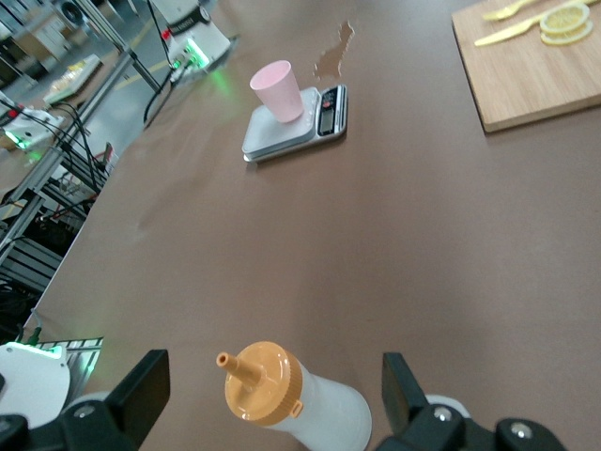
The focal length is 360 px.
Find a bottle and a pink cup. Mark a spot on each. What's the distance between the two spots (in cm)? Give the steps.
Bottle: pixel (272, 392), depth ≈ 23.0 cm
Pink cup: pixel (274, 85), depth ≈ 59.2 cm
Gap in the image plane ≈ 33.8 cm
Depth gap = 59.2 - 23.0 = 36.2 cm
Total distance = sqrt(gap in the image plane^2 + depth gap^2) = sqrt(33.8^2 + 36.2^2) = 49.5 cm
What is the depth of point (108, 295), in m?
0.66
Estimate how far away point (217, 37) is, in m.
1.14
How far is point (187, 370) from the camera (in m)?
0.48
